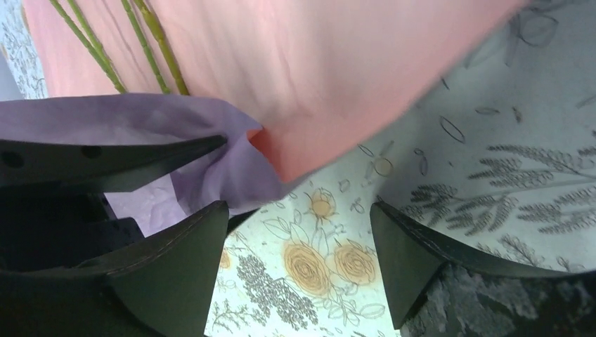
Query: If the robot was trying to centre the thin green stem at (x=139, y=33), did its aim overshoot to the right?
Result: Yes
Query: Would nudging the camera leftward bring the thin green stem at (x=139, y=33) closer to the middle of the view?
Result: Yes
